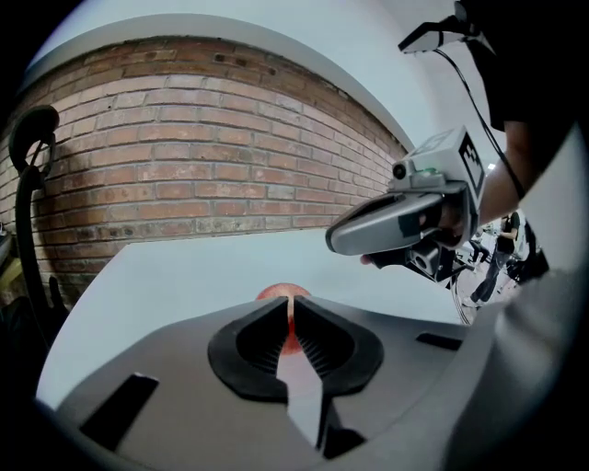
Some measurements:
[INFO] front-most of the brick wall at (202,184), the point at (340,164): brick wall at (202,184)
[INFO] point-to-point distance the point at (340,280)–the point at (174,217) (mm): 491
